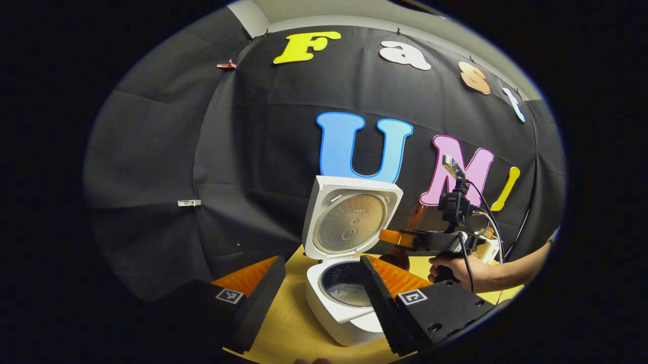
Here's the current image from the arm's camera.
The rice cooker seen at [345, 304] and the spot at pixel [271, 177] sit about 21 inches from each other.
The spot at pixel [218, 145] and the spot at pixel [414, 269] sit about 42 inches from each other.
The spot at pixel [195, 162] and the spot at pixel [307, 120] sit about 19 inches from each other.
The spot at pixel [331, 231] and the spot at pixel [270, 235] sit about 18 inches from each other.
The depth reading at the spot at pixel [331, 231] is 15 inches.
